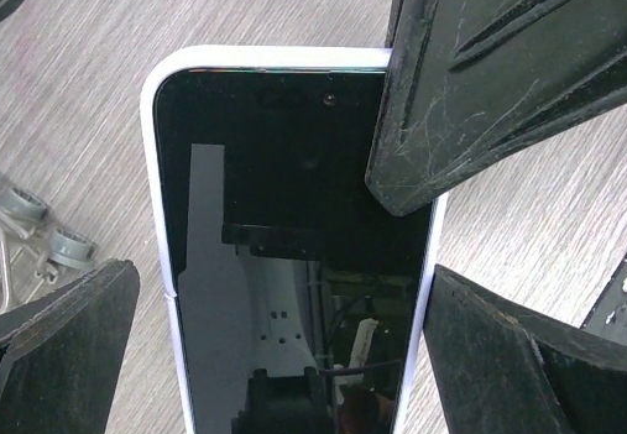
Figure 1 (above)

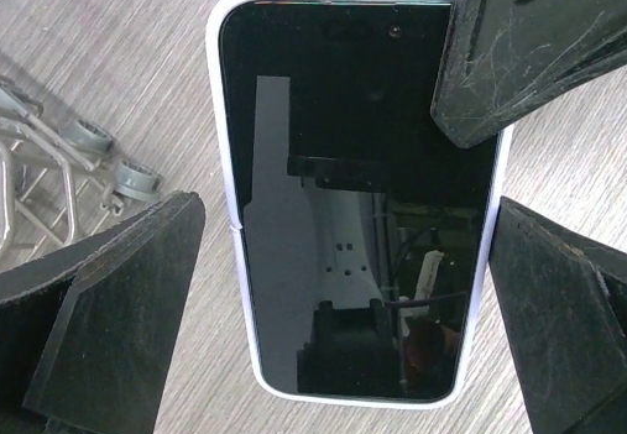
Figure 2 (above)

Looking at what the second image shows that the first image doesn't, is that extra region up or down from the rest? down
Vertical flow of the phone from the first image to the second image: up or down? up
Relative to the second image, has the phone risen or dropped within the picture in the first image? dropped
